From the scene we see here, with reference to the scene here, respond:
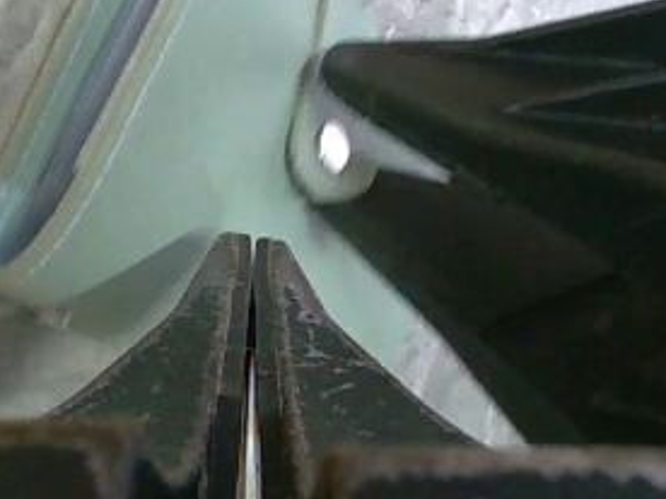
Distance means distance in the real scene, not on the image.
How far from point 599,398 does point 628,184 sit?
0.111 ft

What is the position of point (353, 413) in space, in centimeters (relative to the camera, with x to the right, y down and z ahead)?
(0.2, 1.4, 8.2)

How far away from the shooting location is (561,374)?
151 millimetres

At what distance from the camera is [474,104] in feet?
0.527

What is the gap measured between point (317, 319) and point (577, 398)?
0.058 metres

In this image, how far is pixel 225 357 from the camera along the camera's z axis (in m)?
0.095

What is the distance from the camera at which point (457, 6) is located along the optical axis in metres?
0.254

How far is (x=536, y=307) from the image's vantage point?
158 mm

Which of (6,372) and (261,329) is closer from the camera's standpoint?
(261,329)

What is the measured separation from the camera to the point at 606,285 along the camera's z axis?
152 mm

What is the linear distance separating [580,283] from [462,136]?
1.18 inches

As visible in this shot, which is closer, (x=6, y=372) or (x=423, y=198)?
(x=6, y=372)

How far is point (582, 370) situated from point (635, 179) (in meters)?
0.033

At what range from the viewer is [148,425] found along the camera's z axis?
78mm

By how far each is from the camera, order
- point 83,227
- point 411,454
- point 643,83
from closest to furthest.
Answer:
point 411,454 → point 83,227 → point 643,83

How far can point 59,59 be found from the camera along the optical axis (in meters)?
0.145

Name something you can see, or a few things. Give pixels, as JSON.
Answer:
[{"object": "card holder", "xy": [194, 87]}]

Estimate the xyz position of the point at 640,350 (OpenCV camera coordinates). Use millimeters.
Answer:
(45, 14, 144)
